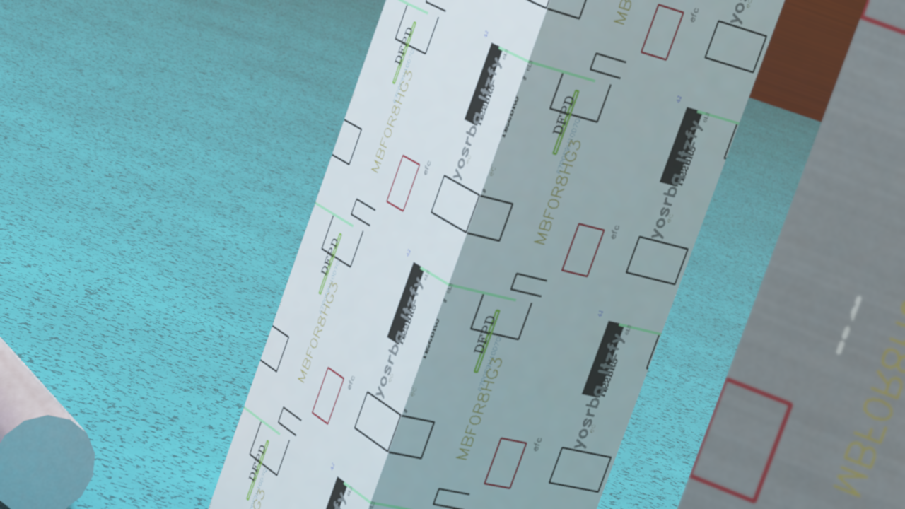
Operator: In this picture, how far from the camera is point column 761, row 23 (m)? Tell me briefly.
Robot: The z-distance from the camera to point column 761, row 23 is 0.752 metres.
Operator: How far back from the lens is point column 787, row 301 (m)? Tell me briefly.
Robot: From the lens, point column 787, row 301 is about 0.462 metres away.
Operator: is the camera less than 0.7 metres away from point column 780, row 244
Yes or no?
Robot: yes
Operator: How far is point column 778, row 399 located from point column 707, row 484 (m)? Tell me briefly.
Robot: Point column 707, row 484 lies at a distance from point column 778, row 399 of about 0.017 metres.
